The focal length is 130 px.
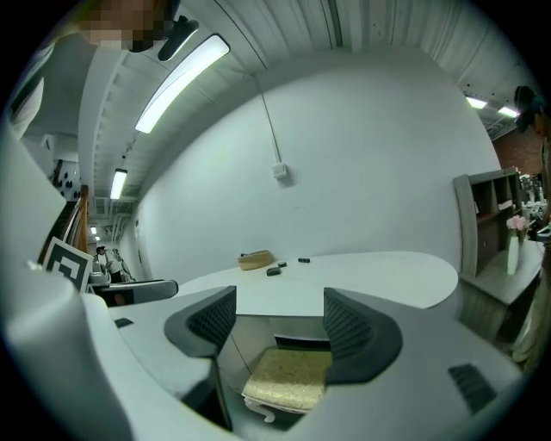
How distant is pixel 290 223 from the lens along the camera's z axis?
86.7 centimetres

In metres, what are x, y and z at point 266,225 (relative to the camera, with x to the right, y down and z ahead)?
(-0.075, 0.028, 0.933)

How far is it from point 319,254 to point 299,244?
0.150 m

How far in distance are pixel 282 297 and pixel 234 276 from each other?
46.3 cm

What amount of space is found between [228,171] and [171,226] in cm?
119.1

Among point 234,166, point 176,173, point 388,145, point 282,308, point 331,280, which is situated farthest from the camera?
point 176,173

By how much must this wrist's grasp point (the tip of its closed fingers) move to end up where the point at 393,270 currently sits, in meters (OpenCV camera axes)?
(0.413, 0.119, 0.240)

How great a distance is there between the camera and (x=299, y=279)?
0.520m

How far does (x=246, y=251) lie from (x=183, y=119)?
1.994 meters

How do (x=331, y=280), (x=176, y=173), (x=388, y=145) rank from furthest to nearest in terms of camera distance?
(x=176, y=173), (x=388, y=145), (x=331, y=280)

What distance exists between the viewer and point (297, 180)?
84.4cm

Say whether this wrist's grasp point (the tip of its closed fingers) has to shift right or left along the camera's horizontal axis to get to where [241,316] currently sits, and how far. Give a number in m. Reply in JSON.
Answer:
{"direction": "left", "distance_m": 0.098}

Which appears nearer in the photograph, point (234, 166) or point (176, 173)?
point (234, 166)

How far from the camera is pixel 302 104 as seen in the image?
0.811 metres

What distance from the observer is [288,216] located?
2.856 feet

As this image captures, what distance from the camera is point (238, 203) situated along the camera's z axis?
1029 mm

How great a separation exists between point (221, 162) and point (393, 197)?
1.364 m

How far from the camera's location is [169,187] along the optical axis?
1517 mm

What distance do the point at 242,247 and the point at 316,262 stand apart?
1.956 ft

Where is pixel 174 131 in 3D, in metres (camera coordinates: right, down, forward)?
(-1.554, -1.367, 1.435)

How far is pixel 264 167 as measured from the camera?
0.933 meters

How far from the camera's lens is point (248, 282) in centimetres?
59.3

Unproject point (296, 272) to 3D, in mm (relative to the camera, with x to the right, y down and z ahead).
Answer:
(96, 249, 607)

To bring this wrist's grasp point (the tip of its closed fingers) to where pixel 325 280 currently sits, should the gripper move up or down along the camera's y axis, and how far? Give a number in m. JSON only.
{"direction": "down", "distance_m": 0.170}

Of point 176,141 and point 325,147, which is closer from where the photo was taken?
point 325,147

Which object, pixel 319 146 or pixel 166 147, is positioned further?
pixel 166 147

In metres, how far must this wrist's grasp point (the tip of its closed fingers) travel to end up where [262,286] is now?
0.474
